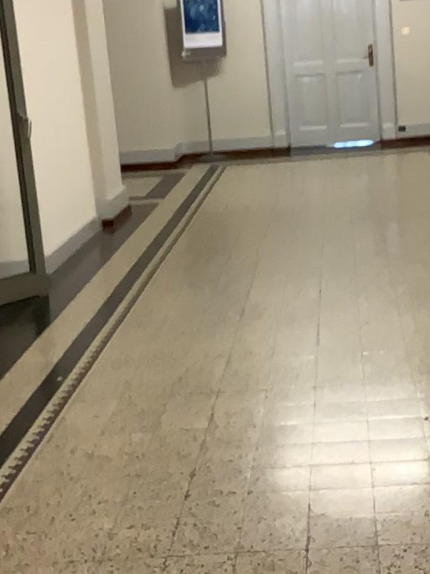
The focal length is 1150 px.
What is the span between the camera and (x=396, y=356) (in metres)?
4.92

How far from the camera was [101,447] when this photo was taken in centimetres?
422

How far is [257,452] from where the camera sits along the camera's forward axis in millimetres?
4034

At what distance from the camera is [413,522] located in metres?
3.41
